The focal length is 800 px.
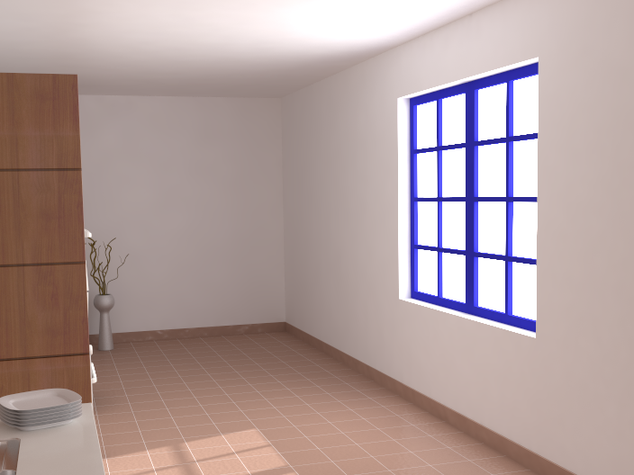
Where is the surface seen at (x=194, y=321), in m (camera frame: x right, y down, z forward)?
(-1.29, 0.89, 8.35)

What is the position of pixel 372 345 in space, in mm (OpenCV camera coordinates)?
(437, 851, 6299)

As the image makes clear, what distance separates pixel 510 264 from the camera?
458 cm

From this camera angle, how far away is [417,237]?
5.75 metres

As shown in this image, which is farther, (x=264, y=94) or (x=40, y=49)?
(x=264, y=94)

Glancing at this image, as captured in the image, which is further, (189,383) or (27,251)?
(189,383)

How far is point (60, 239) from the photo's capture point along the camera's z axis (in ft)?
11.1

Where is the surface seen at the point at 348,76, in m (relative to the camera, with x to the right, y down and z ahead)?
(0.25, -1.32, 6.63)

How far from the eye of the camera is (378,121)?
605 cm

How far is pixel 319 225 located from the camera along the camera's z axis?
24.5 ft

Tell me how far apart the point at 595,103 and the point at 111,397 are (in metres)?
3.97

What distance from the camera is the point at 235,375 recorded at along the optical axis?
6.52 metres

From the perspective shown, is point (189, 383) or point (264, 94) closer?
point (189, 383)

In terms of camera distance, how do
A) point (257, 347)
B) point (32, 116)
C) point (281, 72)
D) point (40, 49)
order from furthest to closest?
1. point (257, 347)
2. point (281, 72)
3. point (40, 49)
4. point (32, 116)

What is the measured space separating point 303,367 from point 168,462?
2521mm

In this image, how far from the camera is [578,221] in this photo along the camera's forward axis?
150 inches

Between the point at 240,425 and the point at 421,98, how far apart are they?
99.6 inches

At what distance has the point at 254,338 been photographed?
26.9ft

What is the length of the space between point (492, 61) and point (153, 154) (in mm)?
4488

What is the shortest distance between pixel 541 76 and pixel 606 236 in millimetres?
933

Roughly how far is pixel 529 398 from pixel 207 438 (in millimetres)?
1926

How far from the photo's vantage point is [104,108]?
26.1 feet

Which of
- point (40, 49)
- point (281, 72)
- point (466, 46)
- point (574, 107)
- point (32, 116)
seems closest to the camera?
point (32, 116)
